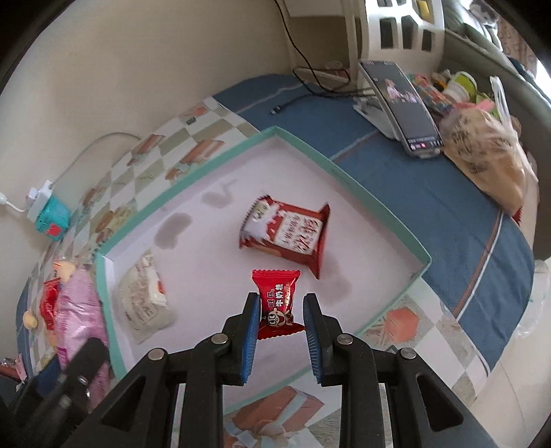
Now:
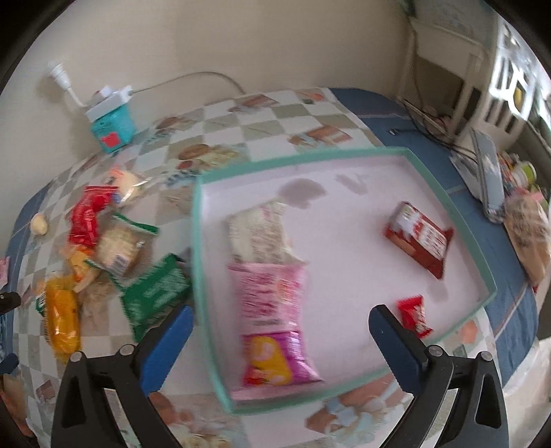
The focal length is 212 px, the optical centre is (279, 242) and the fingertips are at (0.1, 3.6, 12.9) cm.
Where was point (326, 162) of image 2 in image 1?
[193, 186]
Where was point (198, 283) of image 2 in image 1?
[112, 351]
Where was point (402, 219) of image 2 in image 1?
[251, 223]
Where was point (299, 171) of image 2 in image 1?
[169, 209]
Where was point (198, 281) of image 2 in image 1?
[111, 349]
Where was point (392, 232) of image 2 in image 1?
[247, 241]
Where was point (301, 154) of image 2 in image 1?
[170, 189]
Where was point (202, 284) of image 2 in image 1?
[115, 351]
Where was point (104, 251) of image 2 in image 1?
[64, 334]
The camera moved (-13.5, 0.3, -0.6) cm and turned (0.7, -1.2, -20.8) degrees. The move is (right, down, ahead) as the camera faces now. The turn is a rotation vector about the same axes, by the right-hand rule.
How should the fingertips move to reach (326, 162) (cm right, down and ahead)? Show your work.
Match in image 1: (193, 186)
Lens distortion: too large to triangulate
Estimated depth ≈ 24.6 cm
Right of the camera ≈ 5.9 cm
Down from the camera ≈ -10.0 cm
From the fingertips = (right, down, depth) - fingertips = (5.9, -10.0, 24.6) - (0.1, 3.6, 12.9) = (5.8, -13.6, 11.7) cm
Between the fingers? no
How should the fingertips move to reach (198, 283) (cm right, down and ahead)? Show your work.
Match in image 1: (112, 351)
Lens distortion: too large to triangulate
Estimated depth ≈ 15.6 cm
Right of the camera ≈ -6.3 cm
Down from the camera ≈ 3.2 cm
From the fingertips = (right, down, depth) - fingertips = (-6.3, 3.2, 15.6) - (0.1, 3.6, 12.9) = (-6.4, -0.4, 2.7) cm
Between the fingers? no
